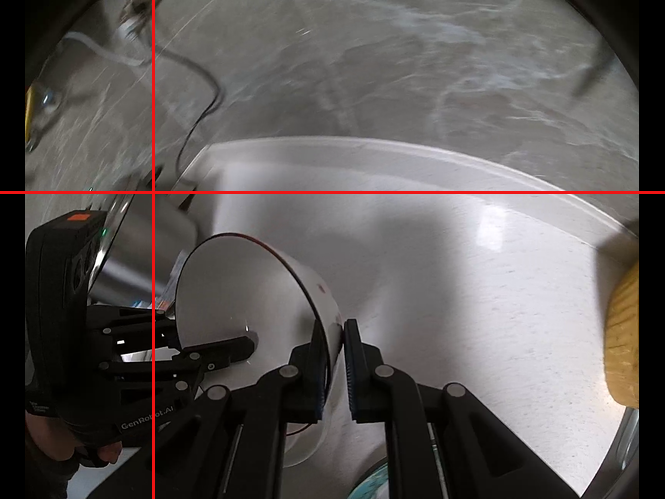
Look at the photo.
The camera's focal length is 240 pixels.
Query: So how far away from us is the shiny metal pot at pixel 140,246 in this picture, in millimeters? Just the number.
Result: 246
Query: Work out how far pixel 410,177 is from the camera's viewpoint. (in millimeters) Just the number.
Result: 282
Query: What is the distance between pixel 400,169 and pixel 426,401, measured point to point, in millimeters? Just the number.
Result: 279
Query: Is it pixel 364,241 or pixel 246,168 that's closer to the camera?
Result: pixel 364,241
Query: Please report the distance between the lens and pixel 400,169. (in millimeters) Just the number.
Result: 280
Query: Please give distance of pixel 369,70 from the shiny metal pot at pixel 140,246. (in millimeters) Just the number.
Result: 352
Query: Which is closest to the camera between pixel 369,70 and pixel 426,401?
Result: pixel 426,401
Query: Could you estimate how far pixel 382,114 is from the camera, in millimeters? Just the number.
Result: 224
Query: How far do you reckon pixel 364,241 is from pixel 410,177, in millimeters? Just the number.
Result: 105
